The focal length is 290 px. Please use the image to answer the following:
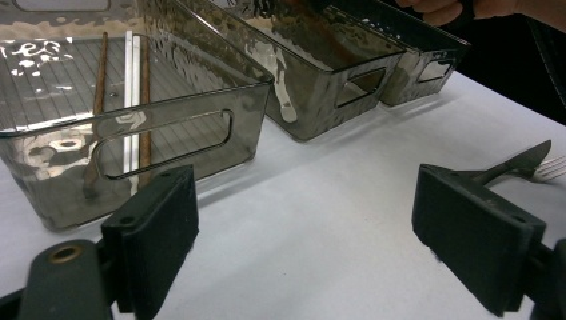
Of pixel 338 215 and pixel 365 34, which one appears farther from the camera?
pixel 365 34

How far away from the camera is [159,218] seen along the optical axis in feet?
0.233

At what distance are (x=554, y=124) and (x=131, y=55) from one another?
0.628 meters

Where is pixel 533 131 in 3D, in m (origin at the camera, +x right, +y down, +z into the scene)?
(0.372, -0.043, 0.426)

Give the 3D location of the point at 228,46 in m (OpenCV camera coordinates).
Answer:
(-0.043, -0.092, 0.231)

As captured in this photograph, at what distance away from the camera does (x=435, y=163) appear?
1.018 feet

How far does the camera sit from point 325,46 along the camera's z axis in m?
0.407

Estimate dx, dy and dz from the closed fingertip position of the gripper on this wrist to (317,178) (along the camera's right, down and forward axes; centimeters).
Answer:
(2.0, 0.8, 14.0)

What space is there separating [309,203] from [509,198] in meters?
0.219

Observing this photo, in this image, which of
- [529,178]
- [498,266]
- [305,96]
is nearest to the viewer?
[498,266]

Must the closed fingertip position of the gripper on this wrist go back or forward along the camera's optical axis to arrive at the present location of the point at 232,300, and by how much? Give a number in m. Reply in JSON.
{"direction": "forward", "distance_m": 0.051}

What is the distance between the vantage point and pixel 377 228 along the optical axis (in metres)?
0.227

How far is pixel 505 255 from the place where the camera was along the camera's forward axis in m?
0.065

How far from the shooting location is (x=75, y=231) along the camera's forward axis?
0.565 ft

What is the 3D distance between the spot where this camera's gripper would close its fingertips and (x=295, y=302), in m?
0.097

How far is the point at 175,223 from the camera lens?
3.18 inches

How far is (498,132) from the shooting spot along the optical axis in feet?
1.306

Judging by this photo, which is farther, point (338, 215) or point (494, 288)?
point (338, 215)

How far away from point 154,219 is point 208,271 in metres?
0.120

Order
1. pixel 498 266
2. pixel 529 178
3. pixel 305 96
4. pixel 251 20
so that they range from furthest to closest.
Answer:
pixel 251 20 → pixel 529 178 → pixel 305 96 → pixel 498 266

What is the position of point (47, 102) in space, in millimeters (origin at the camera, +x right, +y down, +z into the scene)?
(-201, -50, 246)

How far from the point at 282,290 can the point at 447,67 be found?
38.0cm

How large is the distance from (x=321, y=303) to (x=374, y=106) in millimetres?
259

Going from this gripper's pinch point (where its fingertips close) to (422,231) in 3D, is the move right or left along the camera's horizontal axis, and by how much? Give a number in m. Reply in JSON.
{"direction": "right", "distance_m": 0.036}

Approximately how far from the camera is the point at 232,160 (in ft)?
0.757

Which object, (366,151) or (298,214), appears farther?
(366,151)

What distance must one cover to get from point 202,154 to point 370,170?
0.526ft
